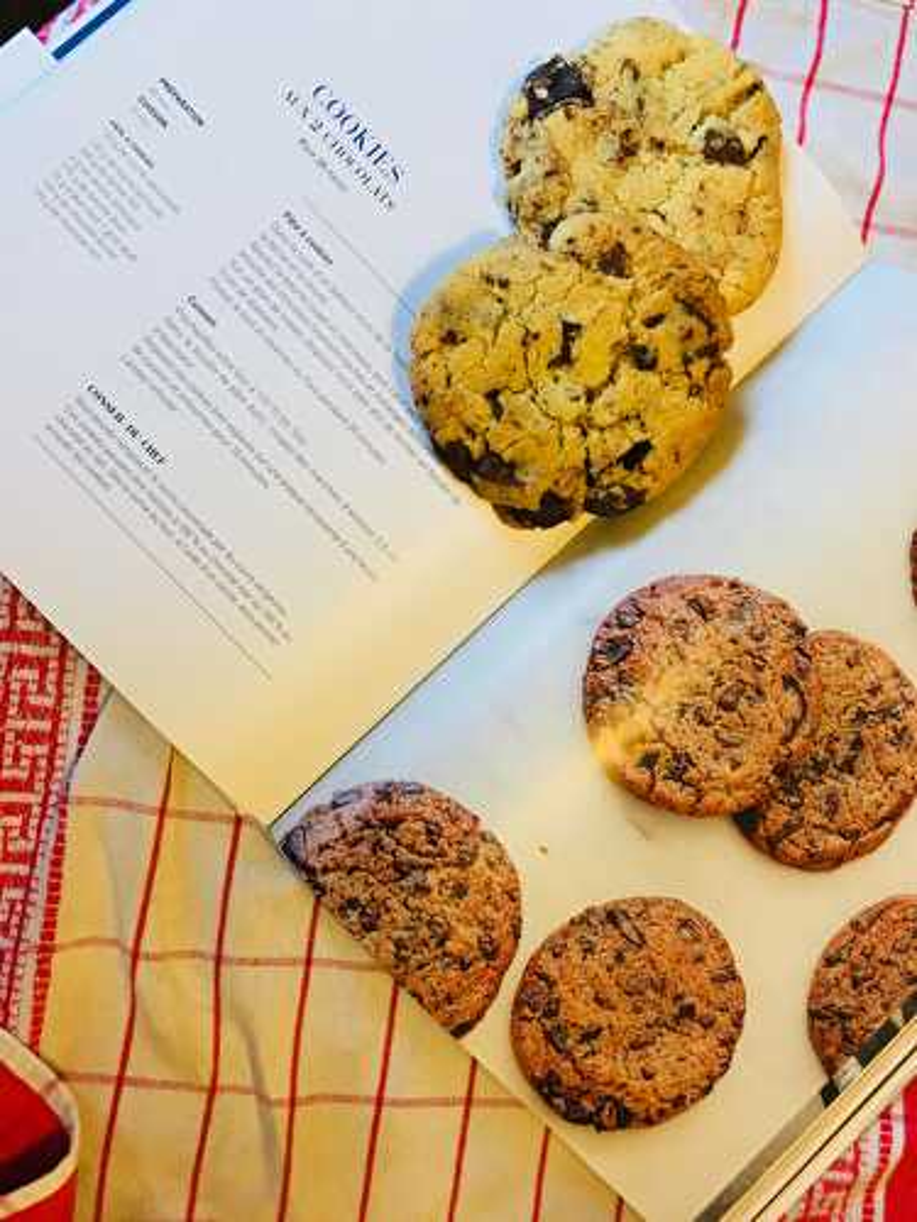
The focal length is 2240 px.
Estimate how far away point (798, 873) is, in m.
0.57
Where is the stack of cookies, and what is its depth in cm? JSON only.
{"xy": [607, 279], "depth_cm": 56.0}
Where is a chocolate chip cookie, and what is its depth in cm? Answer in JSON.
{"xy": [573, 370], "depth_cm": 55.8}
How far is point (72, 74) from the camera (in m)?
0.58
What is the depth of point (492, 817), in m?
0.56
